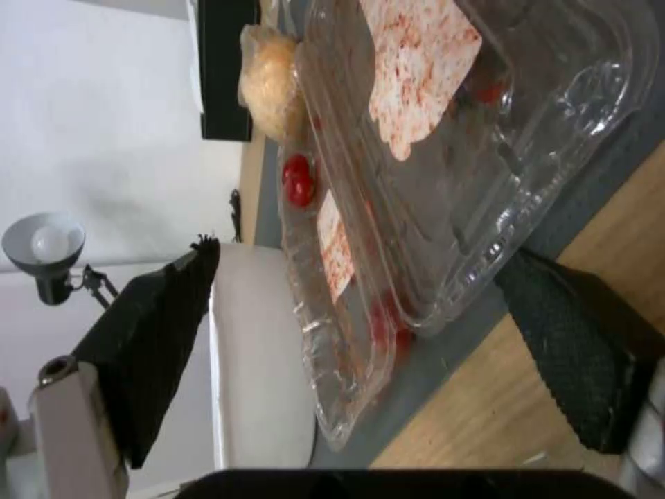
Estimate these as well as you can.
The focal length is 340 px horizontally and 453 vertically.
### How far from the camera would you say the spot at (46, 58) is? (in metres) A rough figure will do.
0.61

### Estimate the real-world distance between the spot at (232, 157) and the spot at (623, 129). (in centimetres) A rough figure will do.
83

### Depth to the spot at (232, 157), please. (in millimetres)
841

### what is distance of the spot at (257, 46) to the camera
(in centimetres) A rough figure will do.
31

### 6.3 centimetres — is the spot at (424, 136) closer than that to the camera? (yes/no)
No.

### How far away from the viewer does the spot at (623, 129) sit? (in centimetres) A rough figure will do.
9

